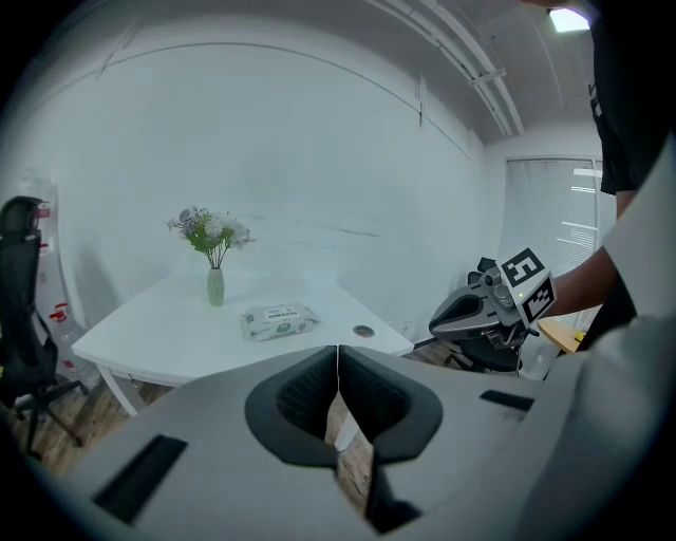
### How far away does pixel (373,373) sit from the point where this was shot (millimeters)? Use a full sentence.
Seen from the camera, pixel (373,373) lies at a depth of 72 millimeters.

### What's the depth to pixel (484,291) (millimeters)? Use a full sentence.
The range from the camera to pixel (484,291) is 208 millimeters.

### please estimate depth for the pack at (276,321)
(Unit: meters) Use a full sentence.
Seen from the camera, the pack at (276,321) lies at a depth of 0.396 meters.

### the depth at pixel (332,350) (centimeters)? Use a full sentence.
In this image, the depth of pixel (332,350) is roughly 10.1 centimeters.

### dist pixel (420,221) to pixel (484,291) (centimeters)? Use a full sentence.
The distance from pixel (420,221) to pixel (484,291) is 114.6 centimeters.

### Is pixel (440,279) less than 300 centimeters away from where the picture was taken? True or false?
True.

